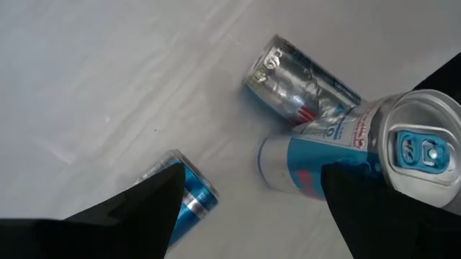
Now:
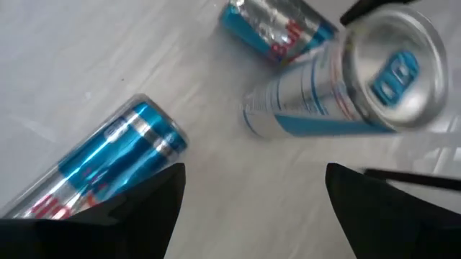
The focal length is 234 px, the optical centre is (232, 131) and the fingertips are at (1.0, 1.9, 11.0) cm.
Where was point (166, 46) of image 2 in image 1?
[195, 100]
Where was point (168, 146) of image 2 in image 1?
[199, 203]
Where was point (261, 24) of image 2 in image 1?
[281, 90]
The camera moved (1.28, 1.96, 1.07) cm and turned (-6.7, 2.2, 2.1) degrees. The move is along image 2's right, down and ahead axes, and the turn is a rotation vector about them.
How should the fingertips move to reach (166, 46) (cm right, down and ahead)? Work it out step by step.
In image 1: (195, 100)
Lens distortion: small
Corrected for the turn = (195, 100) rotated by (6.7, -2.2, -2.1) degrees = (183, 73)
Parallax in y = 73 - 46 = 27 px
Pixels from centre = 73 - 131 = -58 px
Depth = (focal length × move down - pixels from centre × move ahead) / parallax = (234 × 1.96 - (-58) × 1.07) / 27 = (458.64 - (-62.06)) / 27 = 520.7 / 27 = 19.3 cm
Right of the camera = (x - centre x) × depth / focal length = (166 - 232) × 19.3 / 234 = -5.4 cm
Down from the camera = (y - centre y) × depth / focal length = (46 - 131) × 19.3 / 234 = -7.0 cm
Offset = (right, down, depth) - fingertips = (-5.4, -7.0, 19.3) - (1.0, 1.9, 11.0) = (-6.4, -8.9, 8.3) cm
Would closing now pinch that exact spot? no
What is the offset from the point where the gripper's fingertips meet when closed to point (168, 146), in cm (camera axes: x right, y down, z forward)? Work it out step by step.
In image 1: (199, 203)
Lens distortion: small
Corrected for the turn = (199, 203) rotated by (6.7, -2.2, -2.1) degrees = (193, 176)
Parallax in y = 176 - 146 = 30 px
Pixels from centre = 176 - 131 = 45 px
Depth = (focal length × move down - pixels from centre × move ahead) / parallax = (234 × 1.96 - 45 × 1.07) / 30 = (458.64 - 48.15) / 30 = 410.49 / 30 = 13.7 cm
Right of the camera = (x - centre x) × depth / focal length = (168 - 232) × 13.7 / 234 = -3.7 cm
Down from the camera = (y - centre y) × depth / focal length = (146 - 131) × 13.7 / 234 = 0.9 cm
Offset = (right, down, depth) - fingertips = (-3.7, 0.9, 13.7) - (1.0, 1.9, 11.0) = (-4.7, -1.0, 2.7) cm
Would closing now pinch that exact spot? no
